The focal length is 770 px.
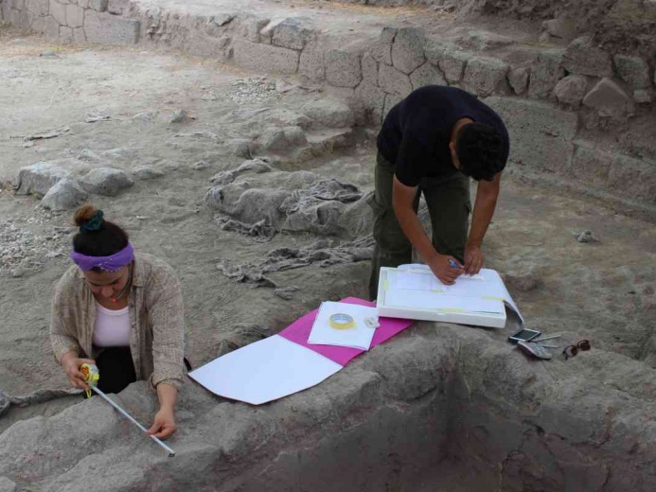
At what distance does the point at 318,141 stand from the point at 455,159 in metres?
3.95

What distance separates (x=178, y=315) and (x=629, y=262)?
3301mm

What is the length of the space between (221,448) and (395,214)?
60.5 inches

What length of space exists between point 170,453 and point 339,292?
206 centimetres

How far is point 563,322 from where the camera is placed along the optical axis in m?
4.25

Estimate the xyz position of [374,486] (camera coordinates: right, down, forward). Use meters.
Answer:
(0.18, 0.94, 3.01)

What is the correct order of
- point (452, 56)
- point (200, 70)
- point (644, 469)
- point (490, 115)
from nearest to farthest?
1. point (644, 469)
2. point (490, 115)
3. point (452, 56)
4. point (200, 70)

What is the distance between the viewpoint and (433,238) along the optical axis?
12.9 feet

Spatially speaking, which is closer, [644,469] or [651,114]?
[644,469]

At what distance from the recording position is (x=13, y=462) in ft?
8.02

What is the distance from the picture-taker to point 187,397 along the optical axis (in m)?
2.80

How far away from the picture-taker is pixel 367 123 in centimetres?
744

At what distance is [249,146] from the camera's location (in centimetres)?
668

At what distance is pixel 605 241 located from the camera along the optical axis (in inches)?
206

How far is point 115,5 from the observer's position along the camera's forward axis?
10.2 meters

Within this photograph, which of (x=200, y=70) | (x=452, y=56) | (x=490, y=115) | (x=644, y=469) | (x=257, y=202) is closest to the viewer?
(x=644, y=469)

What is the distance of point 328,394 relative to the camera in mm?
2834

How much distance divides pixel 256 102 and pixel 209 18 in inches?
76.1

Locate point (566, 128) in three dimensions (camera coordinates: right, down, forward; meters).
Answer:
(1.85, -0.91, 5.97)

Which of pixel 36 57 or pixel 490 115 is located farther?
pixel 36 57

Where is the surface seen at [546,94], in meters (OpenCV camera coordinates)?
(1.72, -1.20, 6.07)

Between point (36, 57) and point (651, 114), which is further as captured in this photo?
point (36, 57)

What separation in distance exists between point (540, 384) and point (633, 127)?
137 inches
